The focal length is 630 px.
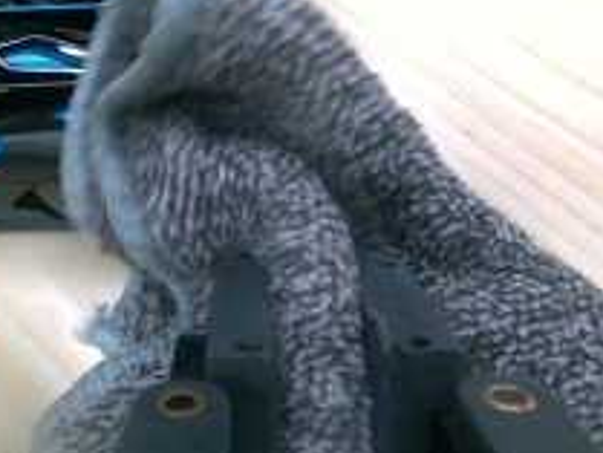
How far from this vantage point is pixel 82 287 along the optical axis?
5.09 inches

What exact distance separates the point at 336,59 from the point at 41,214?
7.7 centimetres

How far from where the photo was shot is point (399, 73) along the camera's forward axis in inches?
6.34

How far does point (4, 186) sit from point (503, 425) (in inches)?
4.05

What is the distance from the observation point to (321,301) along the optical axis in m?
0.08

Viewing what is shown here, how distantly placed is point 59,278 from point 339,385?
8.1 centimetres

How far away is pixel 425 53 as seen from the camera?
0.540ft

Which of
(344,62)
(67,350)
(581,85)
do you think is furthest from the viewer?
(581,85)

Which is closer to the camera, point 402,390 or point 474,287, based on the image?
point 402,390

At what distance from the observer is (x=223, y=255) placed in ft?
0.28

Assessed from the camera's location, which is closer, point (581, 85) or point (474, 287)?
point (474, 287)

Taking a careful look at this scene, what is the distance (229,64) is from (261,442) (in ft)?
0.16

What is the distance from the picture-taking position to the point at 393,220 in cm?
9.4

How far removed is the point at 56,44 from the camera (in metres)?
0.12

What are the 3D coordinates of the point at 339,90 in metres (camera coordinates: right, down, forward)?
(0.005, -0.018, 0.087)

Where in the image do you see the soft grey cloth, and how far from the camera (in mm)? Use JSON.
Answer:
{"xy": [333, 209], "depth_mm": 86}

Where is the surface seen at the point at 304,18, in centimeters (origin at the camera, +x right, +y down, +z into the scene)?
(0.0, -2.7, 8.4)

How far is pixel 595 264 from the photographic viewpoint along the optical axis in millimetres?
135
